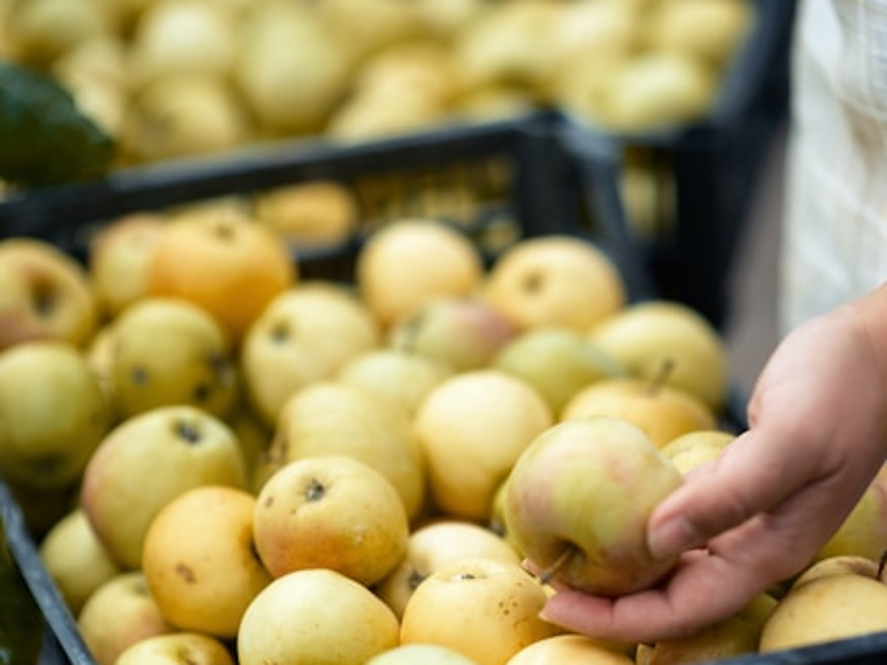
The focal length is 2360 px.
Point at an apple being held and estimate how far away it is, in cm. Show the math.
Location: (590, 505)
Opposite edges: (584, 419), (598, 594)
Span in the image = sqrt((598 - 584)**2 + (594 - 419)**2) = 176 px
Real span ~ 6.8 cm
Depth = focal length * real span / span in the image = 2360 * 6.8 / 176 = 91.2 cm
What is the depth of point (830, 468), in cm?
86.7
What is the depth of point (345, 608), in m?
0.99
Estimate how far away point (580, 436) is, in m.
0.93
